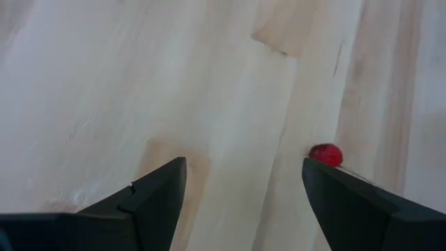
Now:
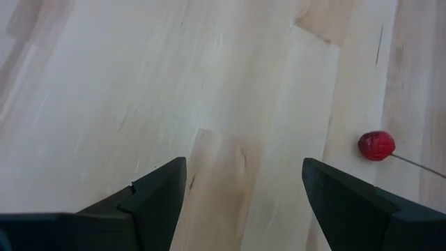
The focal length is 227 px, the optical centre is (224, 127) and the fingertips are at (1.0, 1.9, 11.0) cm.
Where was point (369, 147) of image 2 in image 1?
[317, 159]
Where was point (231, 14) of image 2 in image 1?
[186, 26]
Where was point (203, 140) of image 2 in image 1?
[153, 148]
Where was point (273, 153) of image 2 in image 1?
[223, 162]
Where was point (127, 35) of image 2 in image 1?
[80, 46]
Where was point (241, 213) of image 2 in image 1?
[188, 218]
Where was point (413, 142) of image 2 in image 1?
[366, 155]
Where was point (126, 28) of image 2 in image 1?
[80, 39]
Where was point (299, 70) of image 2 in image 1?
[253, 82]
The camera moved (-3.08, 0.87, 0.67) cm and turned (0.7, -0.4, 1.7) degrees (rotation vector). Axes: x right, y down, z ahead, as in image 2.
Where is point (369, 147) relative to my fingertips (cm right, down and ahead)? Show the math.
In image 1: (317, 159)
Lens distortion: small
Corrected for the turn = (317, 159) rotated by (-0.7, 0.4, -1.7) degrees = (320, 159)
Disparity in x = 320 - 369 = -49 px
Pixels from centre = 320 - 224 = 96 px
Depth = (focal length * move right - pixels from centre * move ahead) / disparity = (227 * (-3.08) - 96 * 0.67) / (-49) = (-699.16 - 64.32) / (-49) = -763.48 / (-49) = 15.6 cm
Right of the camera = (x - centre x) * depth / focal length = (369 - 224) * 15.6 / 227 = 10.0 cm
Down from the camera = (y - centre y) * depth / focal length = (147 - 127) * 15.6 / 227 = 1.4 cm
From the fingertips = (right, down, depth) - fingertips = (10.0, 1.4, 15.6) - (1.0, 1.9, 11.0) = (9.0, -0.5, 4.6) cm
Is that point where the fingertips would close? no
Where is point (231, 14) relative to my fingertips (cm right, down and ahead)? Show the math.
In image 1: (186, 26)
Lens distortion: small
Corrected for the turn = (186, 26) rotated by (-0.7, 0.4, -1.7) degrees = (185, 31)
Disparity in x = 185 - 231 = -46 px
Pixels from centre = 185 - 224 = -39 px
Depth = (focal length * move right - pixels from centre * move ahead) / disparity = (227 * (-3.08) - (-39) * 0.67) / (-46) = (-699.16 - (-26.13)) / (-46) = -673.03 / (-46) = 14.6 cm
Right of the camera = (x - centre x) * depth / focal length = (231 - 224) * 14.6 / 227 = 0.5 cm
Down from the camera = (y - centre y) * depth / focal length = (14 - 127) * 14.6 / 227 = -7.3 cm
From the fingertips = (right, down, depth) - fingertips = (0.5, -7.3, 14.6) - (1.0, 1.9, 11.0) = (-0.5, -9.2, 3.6) cm
Is that point where the fingertips would close? no
